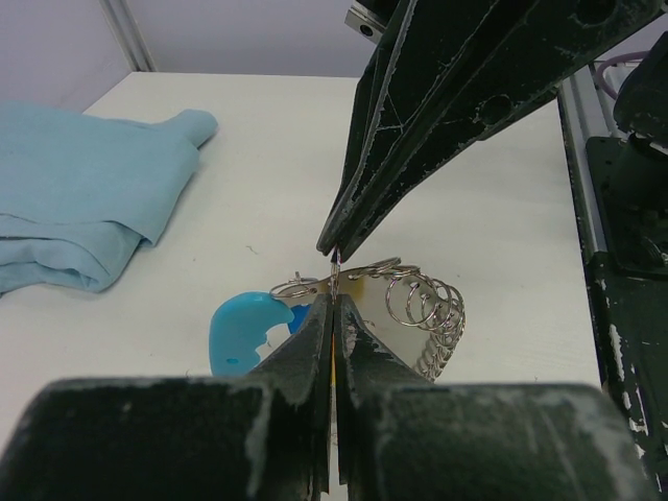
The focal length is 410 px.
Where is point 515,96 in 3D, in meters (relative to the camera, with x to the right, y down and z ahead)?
(0.048, -0.042, 0.110)

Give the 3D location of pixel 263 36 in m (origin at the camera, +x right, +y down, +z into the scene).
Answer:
(-0.129, -0.357, 0.676)

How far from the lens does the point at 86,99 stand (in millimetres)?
662

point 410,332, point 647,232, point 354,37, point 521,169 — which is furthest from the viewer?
point 354,37

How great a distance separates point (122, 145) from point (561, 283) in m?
0.476

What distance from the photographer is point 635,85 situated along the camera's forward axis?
316 mm

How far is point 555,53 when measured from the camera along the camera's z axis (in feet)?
0.324

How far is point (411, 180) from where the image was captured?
13.3cm

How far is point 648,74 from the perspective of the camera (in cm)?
30.7

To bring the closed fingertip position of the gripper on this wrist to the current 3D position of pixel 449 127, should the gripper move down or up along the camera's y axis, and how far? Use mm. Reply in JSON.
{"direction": "up", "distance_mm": 55}

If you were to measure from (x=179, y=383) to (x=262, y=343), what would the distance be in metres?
0.173

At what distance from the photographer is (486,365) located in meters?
0.306

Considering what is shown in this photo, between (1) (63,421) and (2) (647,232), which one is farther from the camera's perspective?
(2) (647,232)

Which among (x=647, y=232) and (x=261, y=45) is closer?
(x=647, y=232)

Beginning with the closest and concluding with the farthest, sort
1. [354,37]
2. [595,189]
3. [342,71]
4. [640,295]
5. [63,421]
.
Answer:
[63,421], [640,295], [595,189], [354,37], [342,71]

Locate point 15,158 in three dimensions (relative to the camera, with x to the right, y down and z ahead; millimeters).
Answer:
(-365, -103, 452)

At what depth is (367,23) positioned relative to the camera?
0.159 meters

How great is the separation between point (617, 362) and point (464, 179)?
232 millimetres

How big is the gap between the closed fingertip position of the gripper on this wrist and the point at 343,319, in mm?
35

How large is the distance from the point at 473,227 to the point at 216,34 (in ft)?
1.874

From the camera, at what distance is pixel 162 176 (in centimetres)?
43.3

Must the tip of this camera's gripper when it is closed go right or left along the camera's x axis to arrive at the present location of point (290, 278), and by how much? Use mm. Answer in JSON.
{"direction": "left", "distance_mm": 44}

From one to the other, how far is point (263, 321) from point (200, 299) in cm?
20.4

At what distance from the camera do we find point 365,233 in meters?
0.147

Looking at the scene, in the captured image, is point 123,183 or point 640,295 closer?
point 640,295

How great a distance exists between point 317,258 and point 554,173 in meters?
0.276

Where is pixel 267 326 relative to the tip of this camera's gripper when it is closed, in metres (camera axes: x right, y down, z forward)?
(-0.032, 0.017, 0.043)
